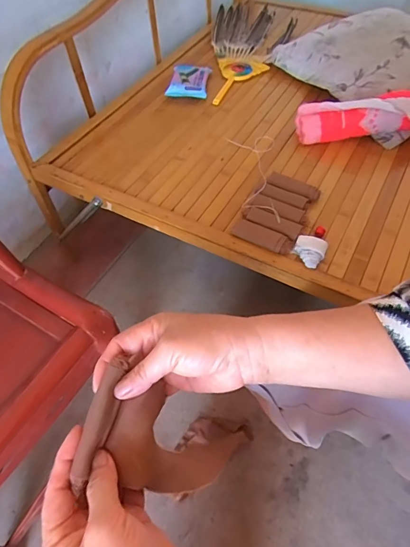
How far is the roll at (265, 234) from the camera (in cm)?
61.7
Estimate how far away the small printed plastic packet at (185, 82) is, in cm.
88.8
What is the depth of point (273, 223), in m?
0.624
